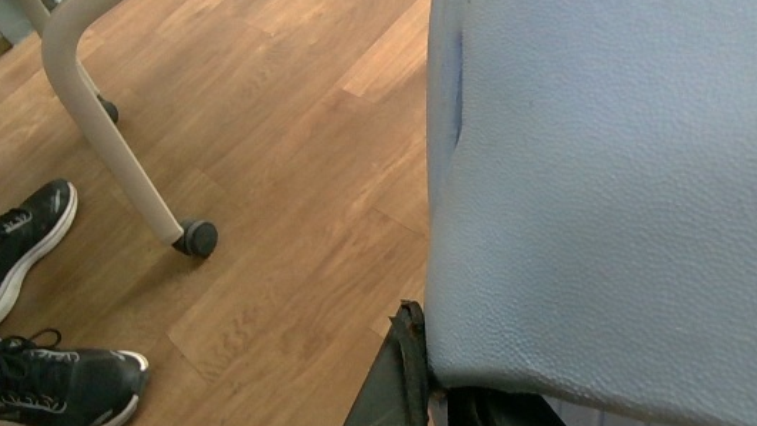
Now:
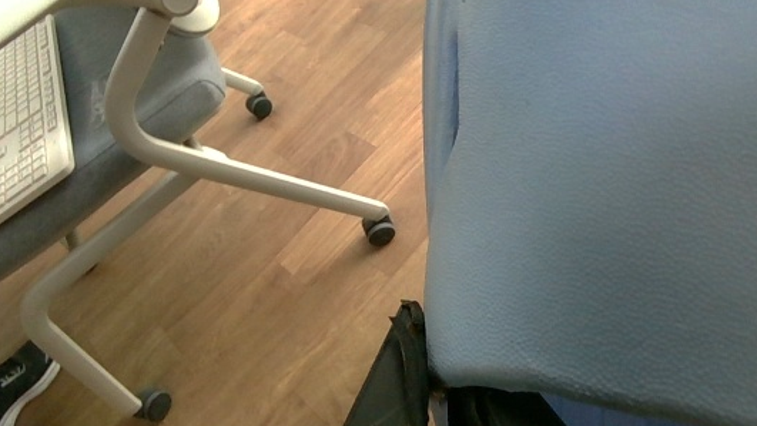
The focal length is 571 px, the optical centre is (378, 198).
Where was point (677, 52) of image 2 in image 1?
moved
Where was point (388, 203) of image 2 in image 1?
hidden
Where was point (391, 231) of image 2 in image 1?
hidden
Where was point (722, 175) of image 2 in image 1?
moved
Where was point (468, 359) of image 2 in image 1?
on the gripper
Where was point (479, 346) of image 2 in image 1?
on the gripper
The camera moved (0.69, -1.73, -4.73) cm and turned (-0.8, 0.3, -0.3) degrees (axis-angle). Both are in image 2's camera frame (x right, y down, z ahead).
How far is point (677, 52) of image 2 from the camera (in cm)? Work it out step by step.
Same point in image 1: it moved, so can't triangulate
Depth ~ 6.7 cm
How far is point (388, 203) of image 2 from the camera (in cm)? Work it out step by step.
Same point in image 1: hidden, so can't triangulate
Depth ~ 96.9 cm
